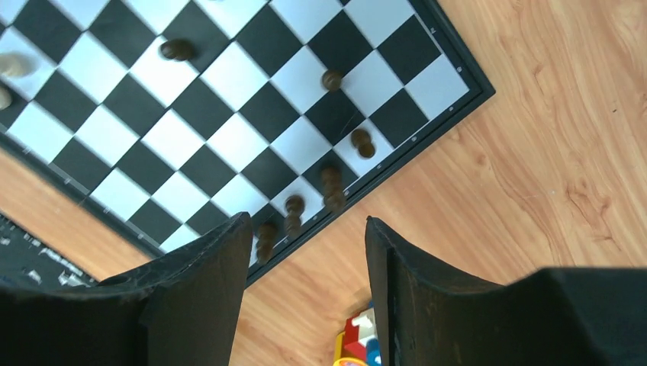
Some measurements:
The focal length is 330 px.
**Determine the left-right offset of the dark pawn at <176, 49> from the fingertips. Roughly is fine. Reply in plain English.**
The left-right offset of the dark pawn at <176, 49> with respect to the end effector is 89 mm to the left.

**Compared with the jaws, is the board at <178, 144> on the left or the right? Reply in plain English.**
With respect to the fingers, the board at <178, 144> is located on the left.

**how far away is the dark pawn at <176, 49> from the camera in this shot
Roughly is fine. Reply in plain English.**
The distance between the lens and the dark pawn at <176, 49> is 215 mm.

